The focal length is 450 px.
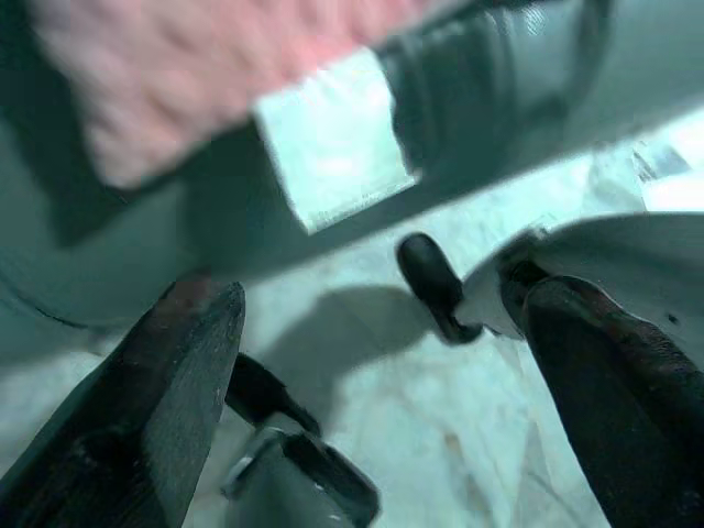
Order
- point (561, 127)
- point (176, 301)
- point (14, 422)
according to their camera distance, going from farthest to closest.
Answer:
point (14, 422)
point (561, 127)
point (176, 301)

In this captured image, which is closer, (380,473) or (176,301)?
(176,301)

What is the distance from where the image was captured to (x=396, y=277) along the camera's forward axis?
70.4 cm

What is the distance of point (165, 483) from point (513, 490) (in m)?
0.804

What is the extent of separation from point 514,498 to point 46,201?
78.7cm

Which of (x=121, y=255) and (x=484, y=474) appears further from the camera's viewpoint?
(x=484, y=474)

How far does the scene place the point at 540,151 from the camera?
0.267m

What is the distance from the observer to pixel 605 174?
31.81 inches

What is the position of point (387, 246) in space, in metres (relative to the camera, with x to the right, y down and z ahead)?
(0.045, -0.028, 0.703)

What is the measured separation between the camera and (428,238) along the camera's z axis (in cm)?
70.8

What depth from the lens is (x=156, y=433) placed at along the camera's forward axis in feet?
0.200

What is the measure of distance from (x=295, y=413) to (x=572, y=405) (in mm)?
595

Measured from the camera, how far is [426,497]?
705 millimetres

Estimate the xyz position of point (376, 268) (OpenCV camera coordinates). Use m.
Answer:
(0.028, 0.006, 0.699)

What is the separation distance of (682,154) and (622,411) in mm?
986

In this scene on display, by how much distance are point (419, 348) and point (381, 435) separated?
145 mm

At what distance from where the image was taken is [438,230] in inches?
28.31

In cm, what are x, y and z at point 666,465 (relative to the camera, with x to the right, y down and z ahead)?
(4.2, 2.7, 6.1)

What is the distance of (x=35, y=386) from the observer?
61.0cm

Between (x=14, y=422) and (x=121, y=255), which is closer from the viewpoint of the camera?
(x=121, y=255)

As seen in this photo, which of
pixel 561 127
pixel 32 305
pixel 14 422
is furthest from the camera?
pixel 14 422

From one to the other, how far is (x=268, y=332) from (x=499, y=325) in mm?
346

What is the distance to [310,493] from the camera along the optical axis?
0.312 metres
